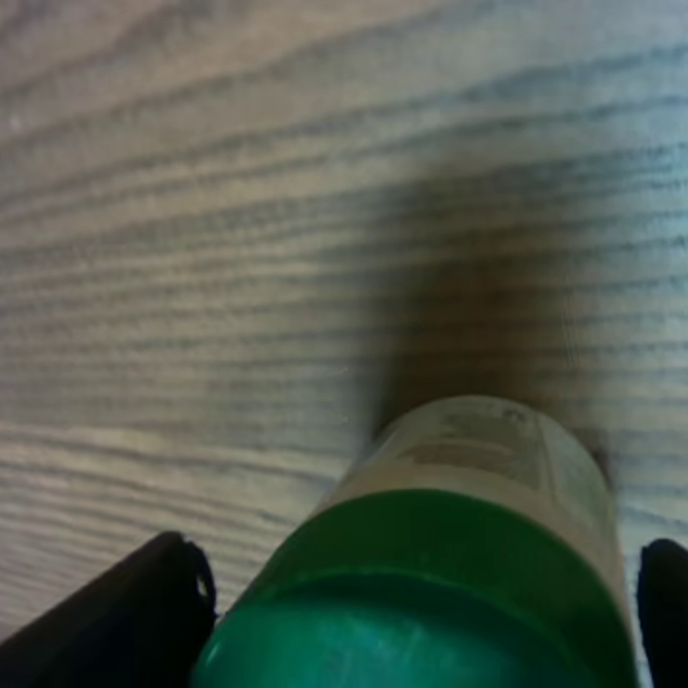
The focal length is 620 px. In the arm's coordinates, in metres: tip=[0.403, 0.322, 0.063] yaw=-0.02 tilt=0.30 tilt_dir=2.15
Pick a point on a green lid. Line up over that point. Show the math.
Green lid: pixel (421, 591)
Going straight down, the gripper lands at: (432, 569)
Error right in the picture ≈ 0.003 m
Error up in the picture ≈ 0.010 m (measured parallel to the ground, though from here the point appears below the landing spot)
Picture right, in the arm's axes = (cos(yaw), sin(yaw)) = (cos(-0.02), sin(-0.02)) = (1.000, -0.020)
Picture up, in the arm's axes = (-sin(yaw), cos(yaw)) = (0.020, 1.000)
Move = error right × picture right + error up × picture up = 0.003 × (1.000, -0.020) + 0.010 × (0.020, 1.000) = (0.003, 0.010) m
Target = tip + move = (0.403, 0.322) + (0.003, 0.010) = (0.406, 0.332) m
Distance to move = √(0.003² + 0.010²) = 0.010 m
Already lined up (within 0.02 m)? 0.010 < 0.02, so yes
